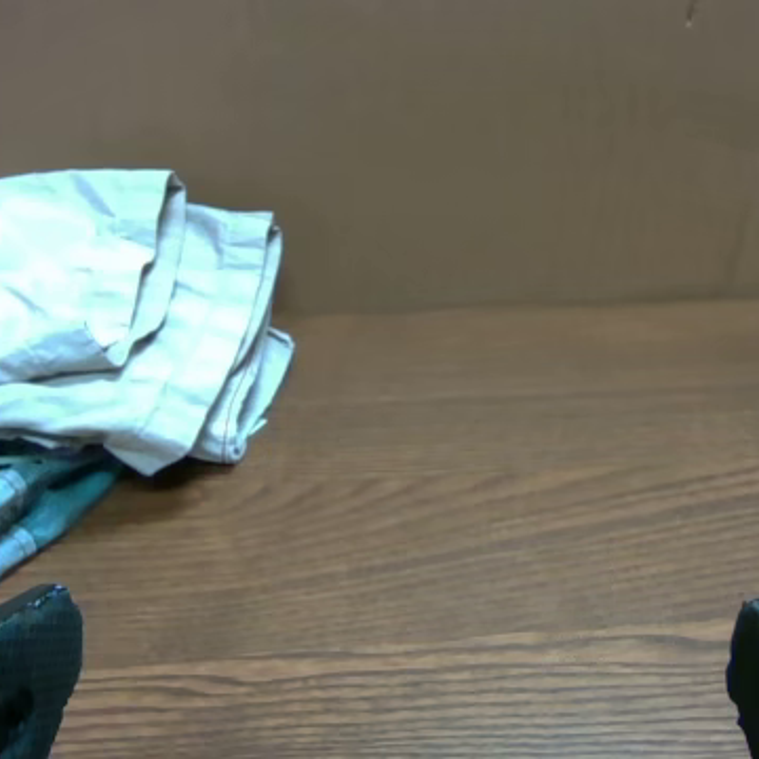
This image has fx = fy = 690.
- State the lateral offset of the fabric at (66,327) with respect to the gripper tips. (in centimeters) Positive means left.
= +16.7
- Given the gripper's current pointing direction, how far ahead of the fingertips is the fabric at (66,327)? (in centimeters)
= 23.9
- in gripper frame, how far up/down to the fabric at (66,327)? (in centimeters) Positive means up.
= -5.0
